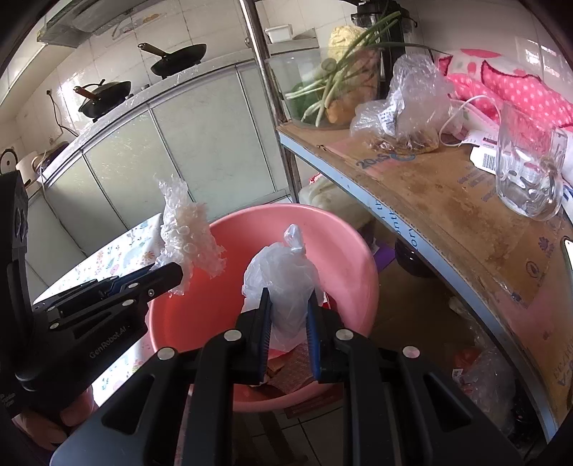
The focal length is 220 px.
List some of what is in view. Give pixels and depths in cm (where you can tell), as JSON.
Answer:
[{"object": "cardboard-lined shelf", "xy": [448, 201], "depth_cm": 16.0}, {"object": "knotted whitish plastic bag", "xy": [283, 272], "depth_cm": 11.8}, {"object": "pink basin", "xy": [333, 247], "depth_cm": 24.4}, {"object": "clear bag", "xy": [408, 104]}, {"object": "glass mug", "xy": [526, 172]}]

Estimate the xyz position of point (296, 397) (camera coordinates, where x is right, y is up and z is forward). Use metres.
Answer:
(0.006, -0.101, 0.113)

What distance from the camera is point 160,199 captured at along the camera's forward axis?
3.004ft

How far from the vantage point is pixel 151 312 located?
0.602 feet

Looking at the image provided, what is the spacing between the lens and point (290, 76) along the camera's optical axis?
333 millimetres

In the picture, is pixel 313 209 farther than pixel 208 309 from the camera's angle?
No

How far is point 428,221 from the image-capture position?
158 mm

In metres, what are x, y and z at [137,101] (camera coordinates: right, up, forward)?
(-0.606, 0.545, 0.612)

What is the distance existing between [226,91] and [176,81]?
21.9 cm

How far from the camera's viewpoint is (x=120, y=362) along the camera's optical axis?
0.157 m

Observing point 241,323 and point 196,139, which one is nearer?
point 241,323

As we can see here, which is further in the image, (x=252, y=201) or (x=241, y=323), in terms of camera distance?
(x=252, y=201)

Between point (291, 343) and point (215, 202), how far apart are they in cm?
101.2

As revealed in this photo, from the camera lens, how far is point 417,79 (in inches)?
5.91

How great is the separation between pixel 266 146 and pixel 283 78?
0.627 metres

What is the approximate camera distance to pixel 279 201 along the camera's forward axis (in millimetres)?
1159

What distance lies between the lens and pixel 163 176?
858 mm

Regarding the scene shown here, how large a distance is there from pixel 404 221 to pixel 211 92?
2.933ft
